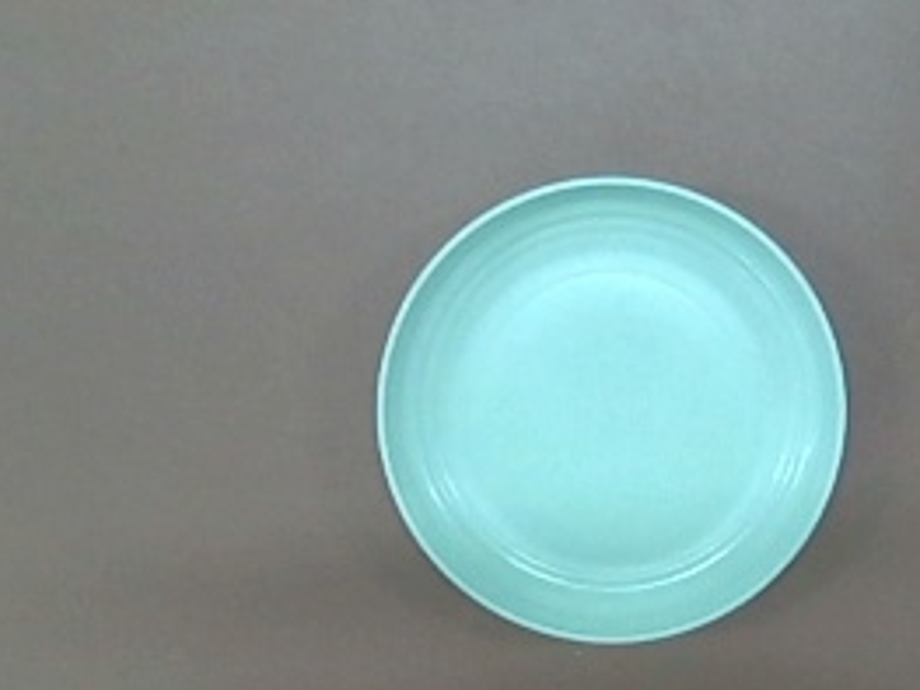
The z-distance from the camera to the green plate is 582 mm.
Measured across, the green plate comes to 195 mm.
